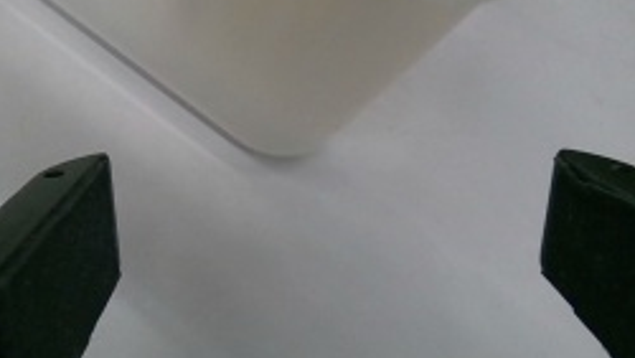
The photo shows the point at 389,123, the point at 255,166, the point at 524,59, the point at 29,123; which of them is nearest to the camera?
the point at 29,123

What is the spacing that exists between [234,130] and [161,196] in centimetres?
3.0

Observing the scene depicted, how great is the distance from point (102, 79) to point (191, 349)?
0.280 feet

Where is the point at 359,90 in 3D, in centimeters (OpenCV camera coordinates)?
(1.0, -2.3, 13.9)

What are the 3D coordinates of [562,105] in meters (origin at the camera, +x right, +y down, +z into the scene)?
(0.110, -0.034, 0.254)

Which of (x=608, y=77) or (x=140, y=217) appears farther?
(x=608, y=77)

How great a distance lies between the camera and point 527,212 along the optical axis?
218 millimetres

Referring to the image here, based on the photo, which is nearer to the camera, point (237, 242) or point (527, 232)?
point (237, 242)

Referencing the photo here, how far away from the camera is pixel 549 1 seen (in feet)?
0.94

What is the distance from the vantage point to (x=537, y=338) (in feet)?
0.64

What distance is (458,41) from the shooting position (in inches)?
9.59

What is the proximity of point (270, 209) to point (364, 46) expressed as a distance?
6.9cm

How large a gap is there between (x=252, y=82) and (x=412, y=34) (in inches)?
1.86

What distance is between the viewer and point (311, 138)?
0.17m

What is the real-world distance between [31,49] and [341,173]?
10.7cm

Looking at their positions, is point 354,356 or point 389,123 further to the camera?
point 389,123

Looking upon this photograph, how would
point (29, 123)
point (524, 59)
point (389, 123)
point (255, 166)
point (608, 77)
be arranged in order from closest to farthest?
1. point (29, 123)
2. point (255, 166)
3. point (389, 123)
4. point (524, 59)
5. point (608, 77)

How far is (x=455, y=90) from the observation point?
0.23 m

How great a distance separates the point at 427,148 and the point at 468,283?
51 millimetres

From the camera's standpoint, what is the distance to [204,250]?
160mm

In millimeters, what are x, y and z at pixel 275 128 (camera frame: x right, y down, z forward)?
(-12, -15, 160)

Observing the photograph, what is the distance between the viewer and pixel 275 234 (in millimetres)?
171

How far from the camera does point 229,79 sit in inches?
5.85
